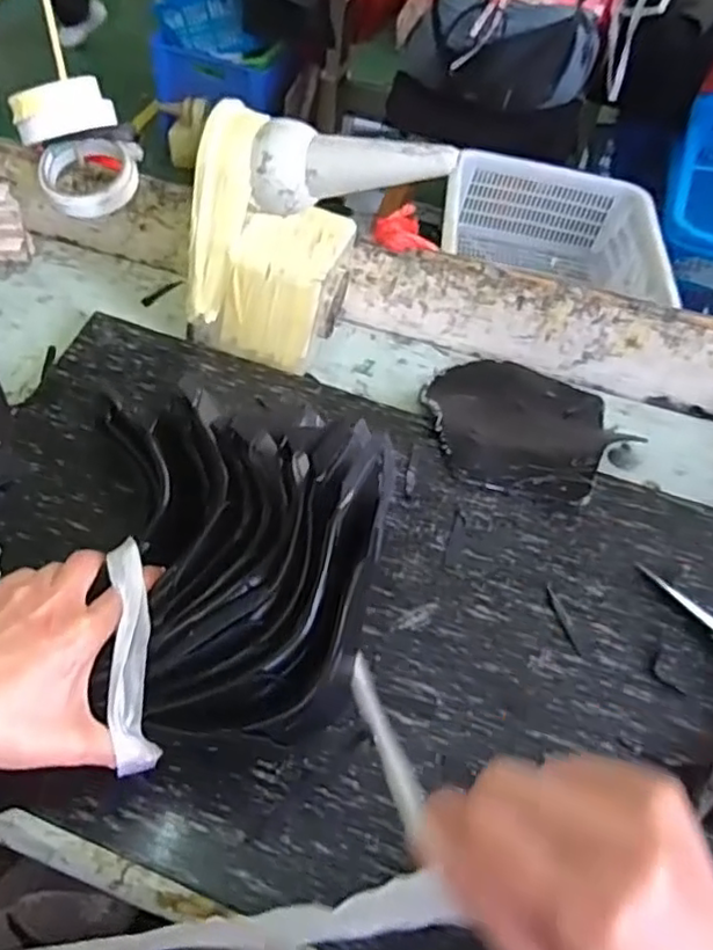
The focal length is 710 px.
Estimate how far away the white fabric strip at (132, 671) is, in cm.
39.2
